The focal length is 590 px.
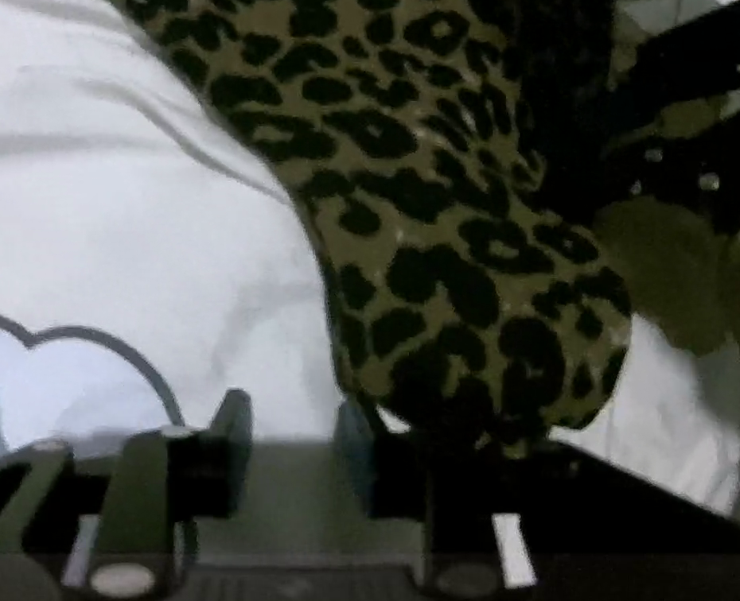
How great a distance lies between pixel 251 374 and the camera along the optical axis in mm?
177

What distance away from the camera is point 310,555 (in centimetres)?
16.8

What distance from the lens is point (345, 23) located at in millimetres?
213

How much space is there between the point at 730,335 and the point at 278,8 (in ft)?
0.89

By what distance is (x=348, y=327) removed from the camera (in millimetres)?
179

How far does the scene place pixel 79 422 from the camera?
0.503ft

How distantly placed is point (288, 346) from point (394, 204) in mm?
55

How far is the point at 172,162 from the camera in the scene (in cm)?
18.2

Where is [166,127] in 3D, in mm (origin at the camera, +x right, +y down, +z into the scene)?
(-66, -57, 182)

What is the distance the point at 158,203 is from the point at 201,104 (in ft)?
0.13

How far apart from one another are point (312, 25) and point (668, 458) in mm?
238

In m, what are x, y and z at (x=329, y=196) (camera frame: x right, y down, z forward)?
(-0.012, -0.032, 0.181)

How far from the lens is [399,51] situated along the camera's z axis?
21.7cm

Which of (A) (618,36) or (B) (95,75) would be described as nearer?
(B) (95,75)

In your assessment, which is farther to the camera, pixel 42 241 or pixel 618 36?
pixel 618 36

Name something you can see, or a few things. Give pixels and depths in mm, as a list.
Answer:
- bed sheet (25,186): 164 mm

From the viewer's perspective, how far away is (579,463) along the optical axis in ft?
0.29
